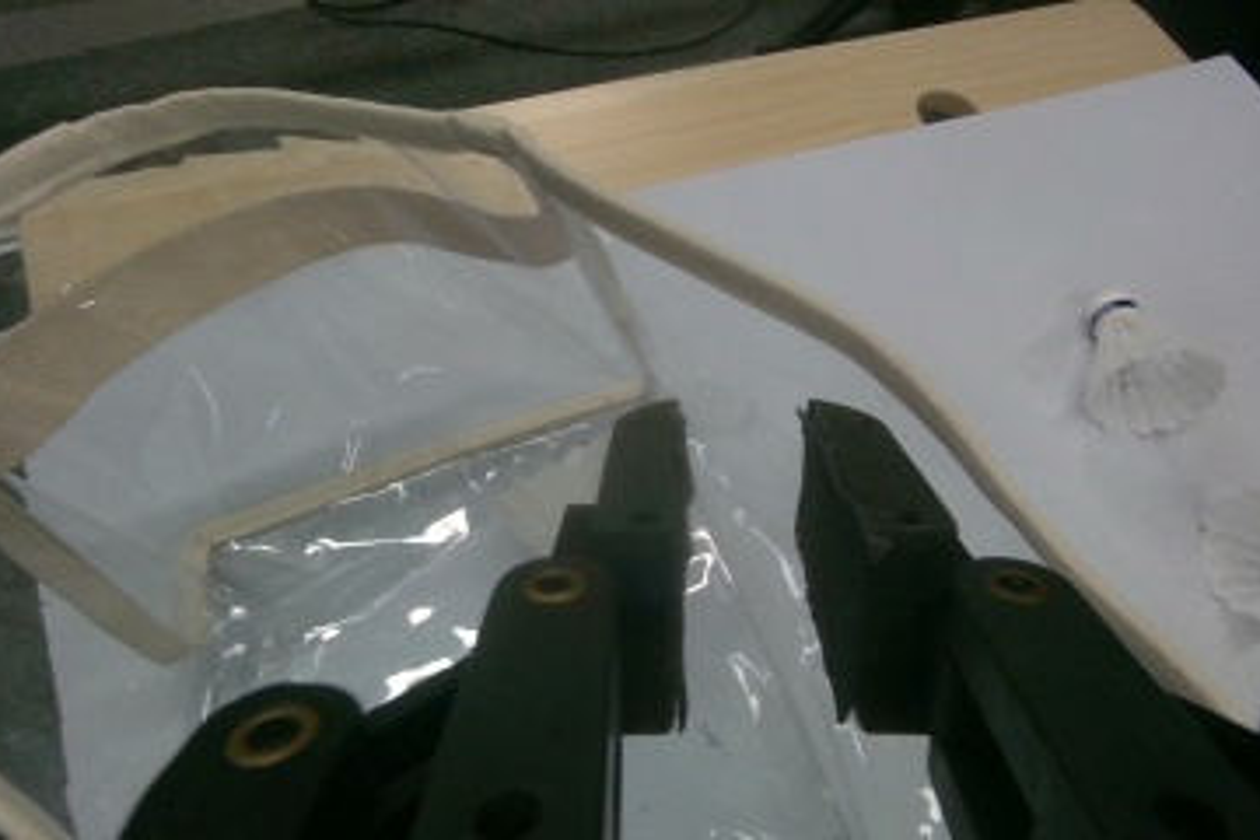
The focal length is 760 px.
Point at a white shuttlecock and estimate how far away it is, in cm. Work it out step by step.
Position in the image: (1156, 386)
Opposite edges: (1100, 425), (1164, 338)
Size in the image = √((1164 − 1100)² + (425 − 338)²) = 108 px
True size ≈ 5.4 cm
Distance = focal length × true size / size in the image = 760 × 5.4 / 108 = 38.0 cm
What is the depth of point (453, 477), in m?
0.334
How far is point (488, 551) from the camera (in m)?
0.323
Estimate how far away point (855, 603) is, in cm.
8.0
